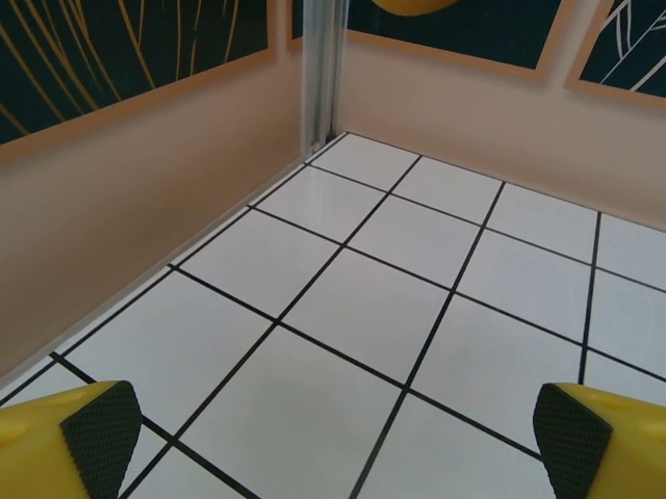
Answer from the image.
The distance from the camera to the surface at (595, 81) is 390 mm.
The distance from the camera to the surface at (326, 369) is 269 mm.
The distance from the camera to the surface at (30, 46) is 238 mm.
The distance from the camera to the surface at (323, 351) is 280 mm.
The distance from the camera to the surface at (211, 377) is 260 mm.
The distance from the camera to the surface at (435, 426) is 244 mm.
